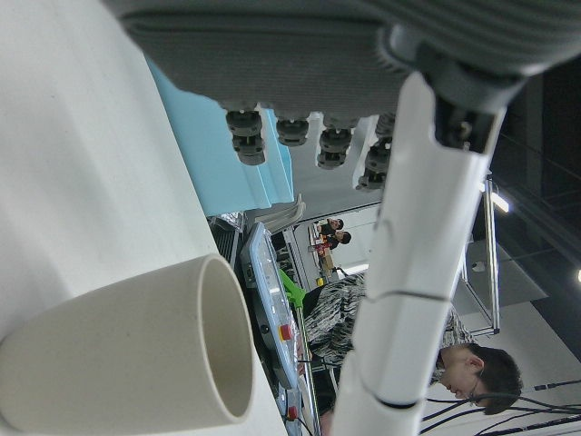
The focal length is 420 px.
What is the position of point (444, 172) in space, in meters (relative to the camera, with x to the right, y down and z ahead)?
(0.029, -0.008, 0.080)

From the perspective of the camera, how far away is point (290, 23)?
0.07m

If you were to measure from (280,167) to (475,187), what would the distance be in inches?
18.03

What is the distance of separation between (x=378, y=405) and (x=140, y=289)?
4.60 inches

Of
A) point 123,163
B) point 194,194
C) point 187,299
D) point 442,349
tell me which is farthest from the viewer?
point 442,349

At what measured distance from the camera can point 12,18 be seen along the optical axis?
263mm

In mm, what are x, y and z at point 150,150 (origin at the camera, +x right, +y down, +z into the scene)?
(-146, -67, 430)

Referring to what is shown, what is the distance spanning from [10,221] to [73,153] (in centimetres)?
8.6

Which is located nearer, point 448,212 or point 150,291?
point 448,212

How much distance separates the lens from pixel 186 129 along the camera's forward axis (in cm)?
51.2

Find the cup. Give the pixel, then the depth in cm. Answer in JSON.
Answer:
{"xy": [127, 363], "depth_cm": 16.6}

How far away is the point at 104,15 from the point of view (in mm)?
397

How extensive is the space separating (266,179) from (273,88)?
17.79 inches

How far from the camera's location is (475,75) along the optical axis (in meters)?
0.07

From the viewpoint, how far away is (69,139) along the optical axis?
0.29 m

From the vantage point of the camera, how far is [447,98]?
75 millimetres

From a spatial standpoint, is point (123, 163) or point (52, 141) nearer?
point (52, 141)

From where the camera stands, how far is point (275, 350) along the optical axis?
77.5 cm
